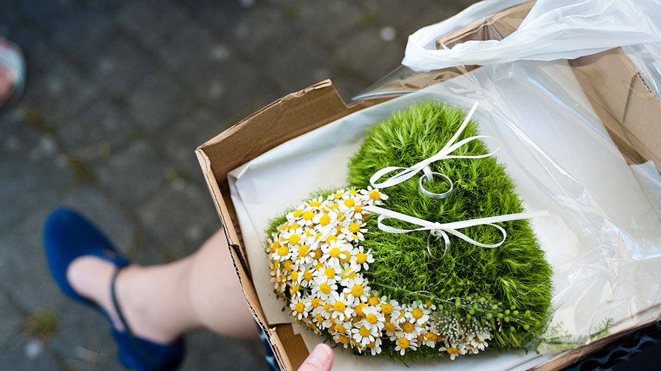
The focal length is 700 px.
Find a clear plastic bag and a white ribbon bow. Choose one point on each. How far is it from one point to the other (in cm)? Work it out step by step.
Clear plastic bag: at (555, 164), depth ~ 52.0 cm
White ribbon bow: at (448, 225), depth ~ 48.3 cm
Offset across the image ~ 9.7 cm
Depth offset = 52.0 - 48.3 = 3.7 cm
Straight-line distance = sqrt(offset across the image**2 + depth offset**2) = sqrt(9.7**2 + 3.7**2) = 10.4 cm
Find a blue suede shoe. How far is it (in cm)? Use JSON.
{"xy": [96, 244], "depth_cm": 88.7}
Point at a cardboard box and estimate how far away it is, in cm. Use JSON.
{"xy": [623, 128], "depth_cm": 51.7}
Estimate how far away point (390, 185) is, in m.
0.507
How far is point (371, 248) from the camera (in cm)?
49.4
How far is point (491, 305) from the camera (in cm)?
48.4
